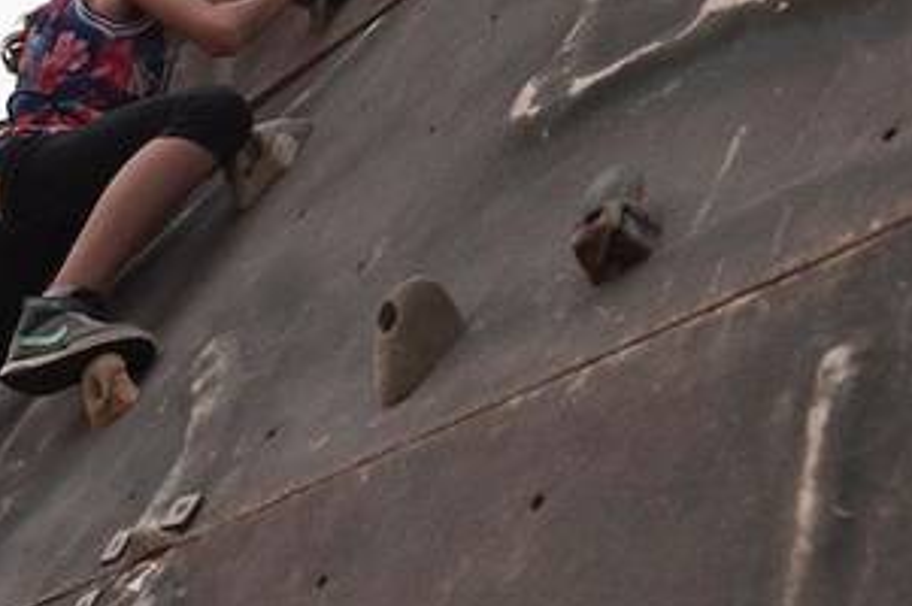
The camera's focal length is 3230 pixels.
Query: I need to know if the blue and grey sneaker located at (71, 343) is closer than 7 feet to the camera. Answer in JSON.
Result: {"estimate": false}
Query: How far off is the spot at pixel (65, 113) from the blue and grey sneaker located at (71, 343), in feet? No need to be exact. Answer in JSON.
Result: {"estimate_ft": 2}
Query: Looking from the camera, how much further away is the spot at pixel (65, 113) than the spot at pixel (525, 598), in feet? No need to be exact. Answer in JSON.
Result: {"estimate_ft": 7}
